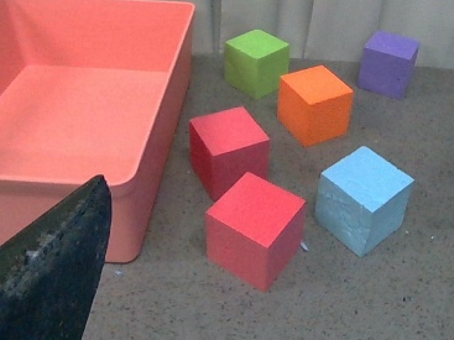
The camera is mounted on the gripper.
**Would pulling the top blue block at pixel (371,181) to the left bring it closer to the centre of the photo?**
yes

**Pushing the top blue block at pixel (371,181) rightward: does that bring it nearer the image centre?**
no

